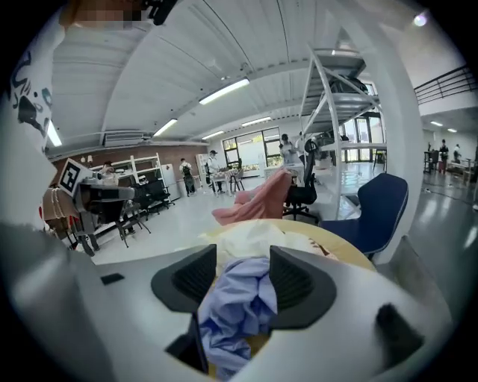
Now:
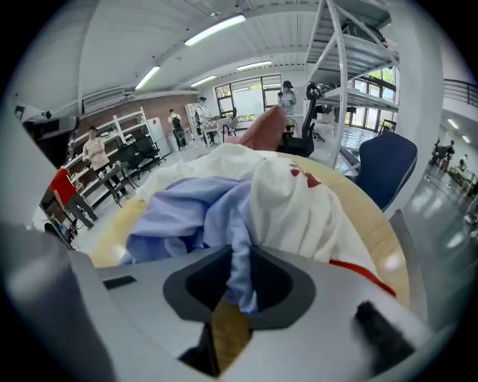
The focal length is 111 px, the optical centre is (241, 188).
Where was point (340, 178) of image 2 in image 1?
[341, 241]
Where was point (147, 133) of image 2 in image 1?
[160, 177]
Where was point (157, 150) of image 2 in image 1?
[167, 194]
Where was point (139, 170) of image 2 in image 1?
[148, 211]
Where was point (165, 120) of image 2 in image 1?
[177, 167]
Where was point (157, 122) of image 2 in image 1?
[170, 168]
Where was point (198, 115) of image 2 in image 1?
[208, 166]
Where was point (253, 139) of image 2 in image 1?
[264, 200]
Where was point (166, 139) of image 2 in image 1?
[176, 184]
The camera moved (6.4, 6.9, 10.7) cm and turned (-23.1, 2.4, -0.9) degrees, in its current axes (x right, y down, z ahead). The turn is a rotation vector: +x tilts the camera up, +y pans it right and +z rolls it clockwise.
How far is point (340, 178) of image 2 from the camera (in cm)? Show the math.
Same point in image 1: (341, 241)
Lens distortion: too large to triangulate
Estimated depth ≈ 19.1 cm
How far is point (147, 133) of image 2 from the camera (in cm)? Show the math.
Same point in image 1: (160, 177)
Lens distortion: too large to triangulate
Estimated depth ≈ 300.1 cm
